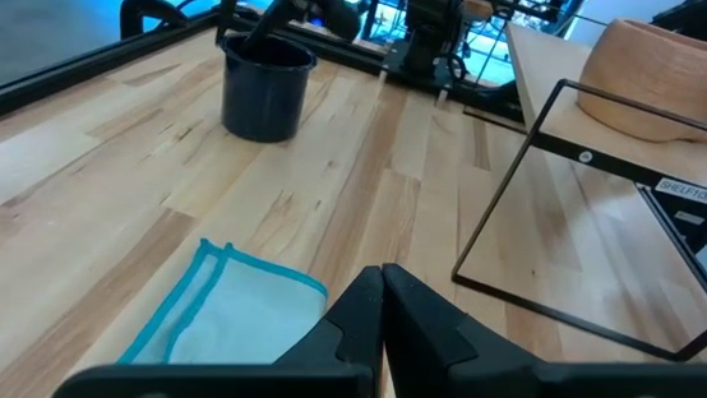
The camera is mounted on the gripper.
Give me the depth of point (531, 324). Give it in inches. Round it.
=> 14 in
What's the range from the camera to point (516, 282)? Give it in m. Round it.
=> 0.38 m
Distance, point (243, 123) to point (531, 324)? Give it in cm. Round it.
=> 34 cm
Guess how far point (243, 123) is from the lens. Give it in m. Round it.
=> 0.45 m
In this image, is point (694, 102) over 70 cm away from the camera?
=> No
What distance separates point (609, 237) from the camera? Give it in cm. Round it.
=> 49 cm
